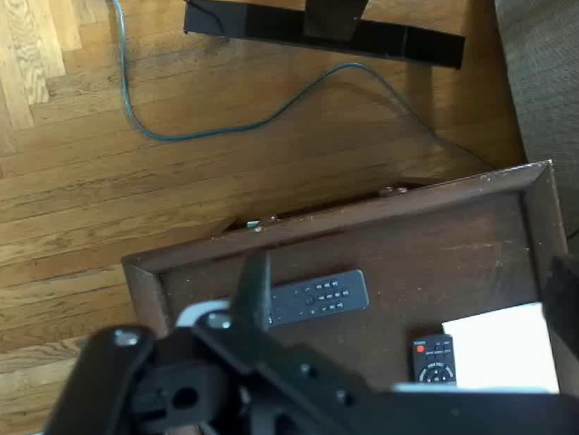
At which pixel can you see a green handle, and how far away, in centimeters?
no green handle in view
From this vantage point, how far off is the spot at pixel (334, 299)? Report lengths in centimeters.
59.8
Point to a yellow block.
no yellow block in view
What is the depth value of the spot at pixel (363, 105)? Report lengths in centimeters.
125.3
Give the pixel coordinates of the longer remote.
(434, 360)
